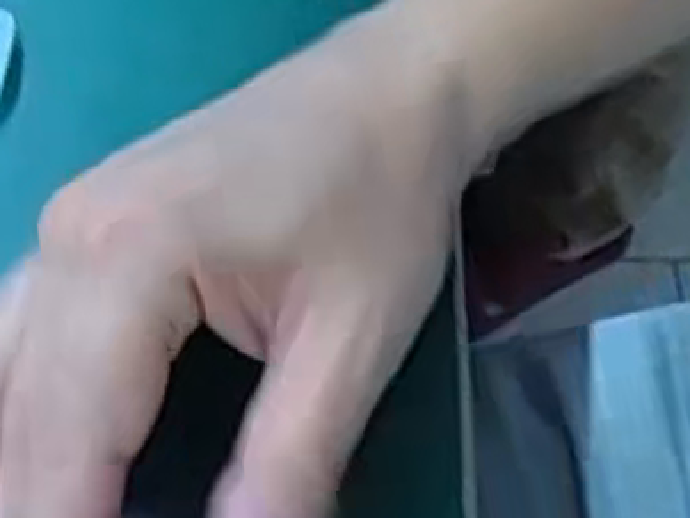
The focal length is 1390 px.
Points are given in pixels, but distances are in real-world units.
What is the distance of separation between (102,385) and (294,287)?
0.143 feet

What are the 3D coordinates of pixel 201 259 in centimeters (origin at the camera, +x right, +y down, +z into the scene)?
(-2.9, 0.0, 27.8)

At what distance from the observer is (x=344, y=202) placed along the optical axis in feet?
0.96

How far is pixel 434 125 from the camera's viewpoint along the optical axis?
1.032 ft

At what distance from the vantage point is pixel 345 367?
0.29 m

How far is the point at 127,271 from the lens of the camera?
0.908 ft

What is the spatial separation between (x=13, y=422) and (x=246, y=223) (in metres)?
0.07

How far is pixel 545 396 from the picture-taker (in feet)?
1.69

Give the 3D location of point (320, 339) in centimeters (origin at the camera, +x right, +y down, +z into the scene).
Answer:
(-0.5, 1.6, 28.9)

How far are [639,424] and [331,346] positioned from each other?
242 mm

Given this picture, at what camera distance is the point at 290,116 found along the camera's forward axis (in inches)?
12.11

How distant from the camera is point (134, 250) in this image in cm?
27.6

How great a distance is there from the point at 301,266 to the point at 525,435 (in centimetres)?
23.2

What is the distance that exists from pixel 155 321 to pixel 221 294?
0.01 metres

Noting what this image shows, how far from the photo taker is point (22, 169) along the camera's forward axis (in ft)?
1.26

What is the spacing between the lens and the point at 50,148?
1.274 feet

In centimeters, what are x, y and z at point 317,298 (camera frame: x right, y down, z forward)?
(-0.6, 0.8, 28.9)

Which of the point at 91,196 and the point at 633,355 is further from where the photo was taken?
the point at 633,355

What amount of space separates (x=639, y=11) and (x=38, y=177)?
0.548 feet
